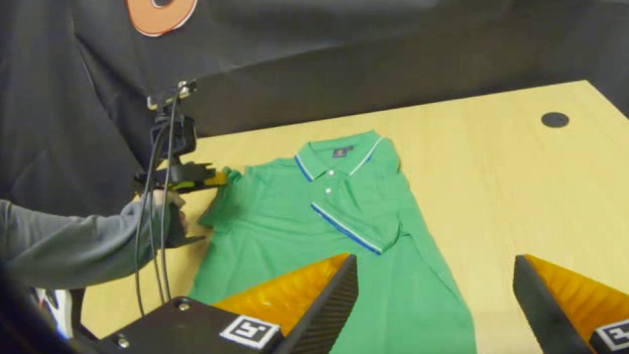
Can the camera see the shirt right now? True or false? True.
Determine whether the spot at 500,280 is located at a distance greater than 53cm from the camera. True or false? False.
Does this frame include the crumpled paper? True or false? False.
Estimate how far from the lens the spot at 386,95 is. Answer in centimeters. ~68.2cm.
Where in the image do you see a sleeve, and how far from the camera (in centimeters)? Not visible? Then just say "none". 227,203, 64.1cm
